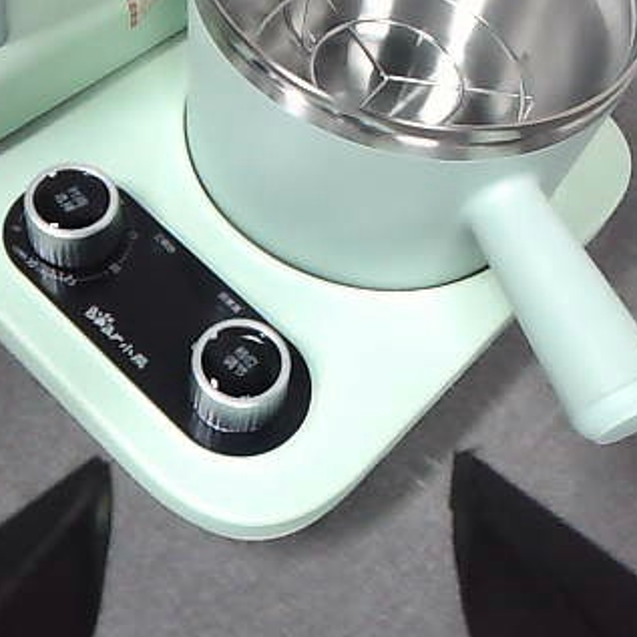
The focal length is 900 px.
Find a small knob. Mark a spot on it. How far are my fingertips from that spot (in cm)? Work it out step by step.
Where the fingertips would meet: at (286, 486), depth ≈ 12.3 cm
Small knob: at (238, 356), depth ≈ 29.9 cm
Ahead = object depth - fingertip depth = 29.9 - 12.3 = 17.6 cm
Right of the fingertips ≈ -1.5 cm
Down from the fingertips ≈ 0.0 cm
Straight-line distance = √(ahead² + right² + down²) = √(17.6² + (-1.5)² + 0.0²) = 17.7 cm
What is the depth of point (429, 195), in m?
0.290
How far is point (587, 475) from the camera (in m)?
0.376
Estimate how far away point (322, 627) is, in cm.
33.1
